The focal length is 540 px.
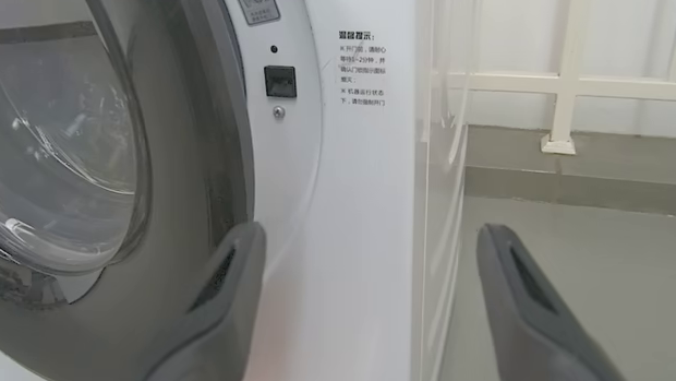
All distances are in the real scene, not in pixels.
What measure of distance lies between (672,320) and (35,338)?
2.824 ft

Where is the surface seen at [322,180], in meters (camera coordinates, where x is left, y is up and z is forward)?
(0.013, 0.007, 0.381)

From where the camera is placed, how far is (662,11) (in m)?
1.171

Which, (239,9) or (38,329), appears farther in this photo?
(38,329)

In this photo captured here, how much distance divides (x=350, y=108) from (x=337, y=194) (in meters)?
0.066

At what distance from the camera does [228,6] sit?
365 millimetres

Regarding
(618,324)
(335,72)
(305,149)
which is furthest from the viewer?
(618,324)

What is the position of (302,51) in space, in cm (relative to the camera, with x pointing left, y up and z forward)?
(2.5, 9.3, 36.2)

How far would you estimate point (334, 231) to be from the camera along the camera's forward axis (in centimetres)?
39.6

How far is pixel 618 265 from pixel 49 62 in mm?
933

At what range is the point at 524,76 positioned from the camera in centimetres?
119.3

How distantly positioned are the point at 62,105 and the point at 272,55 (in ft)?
0.714

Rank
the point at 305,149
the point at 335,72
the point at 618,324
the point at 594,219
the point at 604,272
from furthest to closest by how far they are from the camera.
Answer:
1. the point at 594,219
2. the point at 604,272
3. the point at 618,324
4. the point at 305,149
5. the point at 335,72

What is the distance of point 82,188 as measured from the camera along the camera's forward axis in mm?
490

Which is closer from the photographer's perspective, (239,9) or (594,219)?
(239,9)

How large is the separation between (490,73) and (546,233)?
1.291 feet

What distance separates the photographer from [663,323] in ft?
2.656

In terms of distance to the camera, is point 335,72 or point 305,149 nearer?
point 335,72

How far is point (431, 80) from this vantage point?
1.213ft

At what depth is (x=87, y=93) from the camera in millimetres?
451

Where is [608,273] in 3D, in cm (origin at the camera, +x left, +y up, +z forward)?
(-47.6, -14.6, 93.0)

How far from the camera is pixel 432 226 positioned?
462 millimetres

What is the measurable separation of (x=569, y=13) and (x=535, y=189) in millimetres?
371
